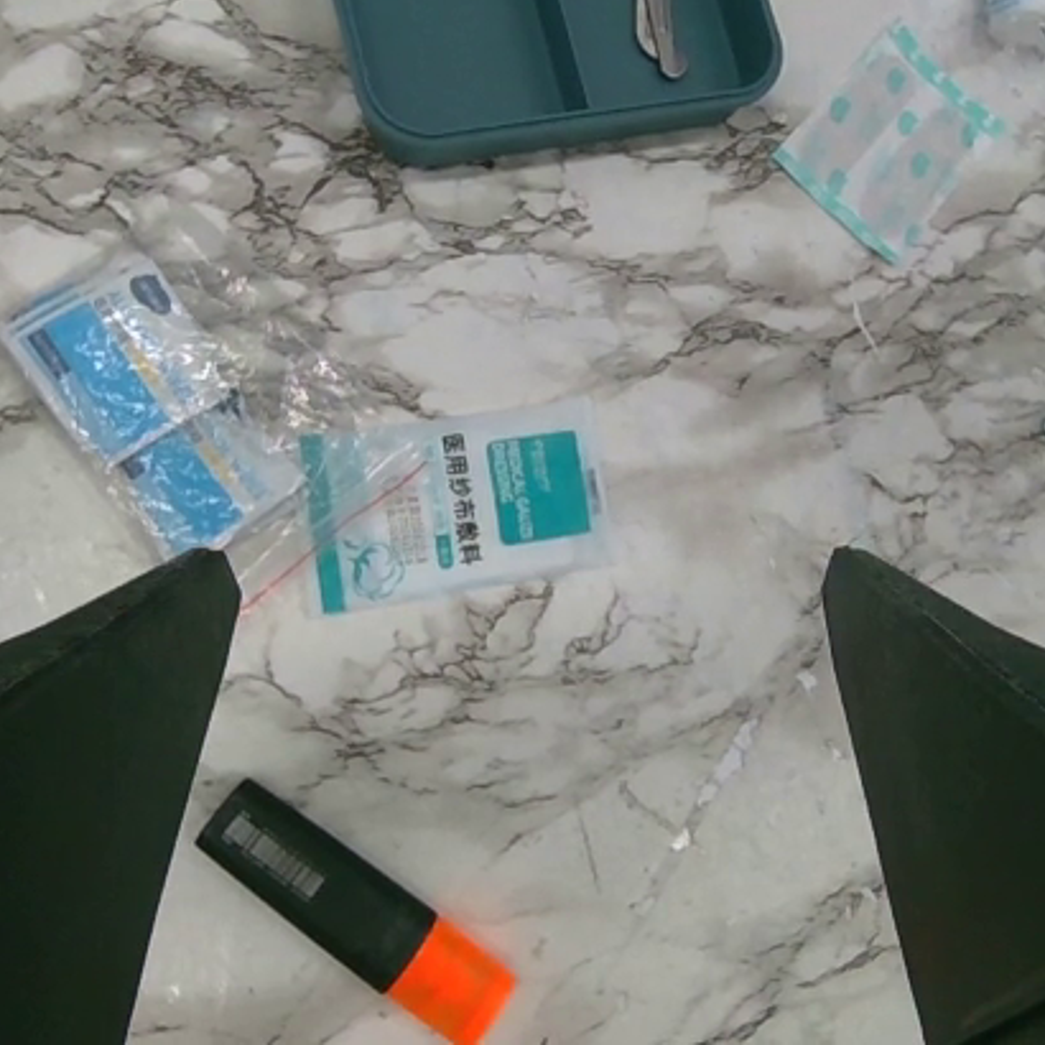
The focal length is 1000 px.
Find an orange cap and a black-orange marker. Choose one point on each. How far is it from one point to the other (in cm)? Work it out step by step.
Orange cap: at (454, 987), depth ≈ 29.9 cm
Black-orange marker: at (358, 916), depth ≈ 29.6 cm
Offset across the image ≈ 3.7 cm
Depth offset = 29.9 - 29.6 = 0.3 cm
Distance = √(offset across the image² + depth offset²) = √(3.7² + 0.3²) = 3.7 cm
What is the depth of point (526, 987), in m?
0.319
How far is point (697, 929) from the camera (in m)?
0.335
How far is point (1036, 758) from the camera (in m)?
0.083
